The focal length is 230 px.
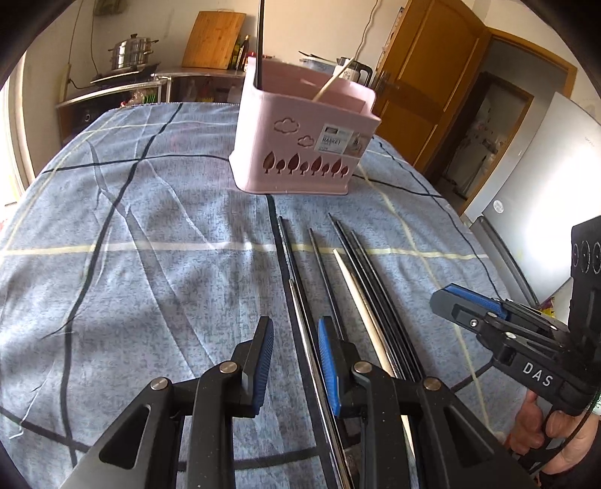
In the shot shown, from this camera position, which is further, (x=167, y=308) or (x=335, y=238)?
(x=335, y=238)

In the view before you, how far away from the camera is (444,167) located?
2643 mm

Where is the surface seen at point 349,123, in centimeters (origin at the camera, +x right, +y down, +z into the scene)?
(5.4, -14.6, 20.5)

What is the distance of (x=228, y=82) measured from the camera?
41.41 inches

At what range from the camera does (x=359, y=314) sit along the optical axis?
17.5cm

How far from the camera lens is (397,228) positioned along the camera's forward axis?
26.8 cm

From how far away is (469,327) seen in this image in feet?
0.38

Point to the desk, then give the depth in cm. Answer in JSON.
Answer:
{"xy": [132, 233], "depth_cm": 15.7}

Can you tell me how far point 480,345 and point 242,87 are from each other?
5.232 ft

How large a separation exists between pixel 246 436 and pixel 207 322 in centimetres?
7.5

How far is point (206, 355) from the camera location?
0.12 m

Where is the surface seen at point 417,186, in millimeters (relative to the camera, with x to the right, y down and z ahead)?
(238, -153, 398)

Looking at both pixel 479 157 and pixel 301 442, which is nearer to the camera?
pixel 301 442

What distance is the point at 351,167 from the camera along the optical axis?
26.1cm

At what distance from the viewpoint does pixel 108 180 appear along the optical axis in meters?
0.18

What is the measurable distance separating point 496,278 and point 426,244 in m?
0.17

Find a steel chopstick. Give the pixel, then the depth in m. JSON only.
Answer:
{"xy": [312, 361], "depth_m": 0.140}

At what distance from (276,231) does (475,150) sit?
3.96m

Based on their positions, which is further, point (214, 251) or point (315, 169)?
point (315, 169)
